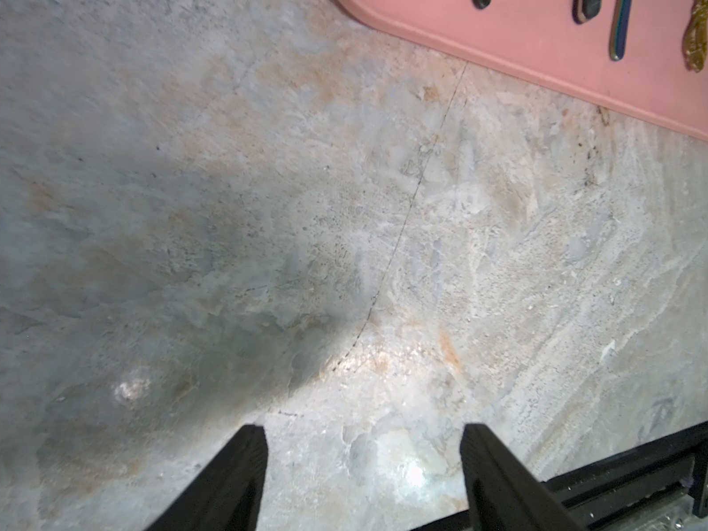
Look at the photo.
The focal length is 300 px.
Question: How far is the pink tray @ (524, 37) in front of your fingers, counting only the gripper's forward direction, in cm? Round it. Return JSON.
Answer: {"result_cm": 12}

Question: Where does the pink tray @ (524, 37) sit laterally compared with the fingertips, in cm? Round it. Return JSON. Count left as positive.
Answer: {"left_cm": -8}

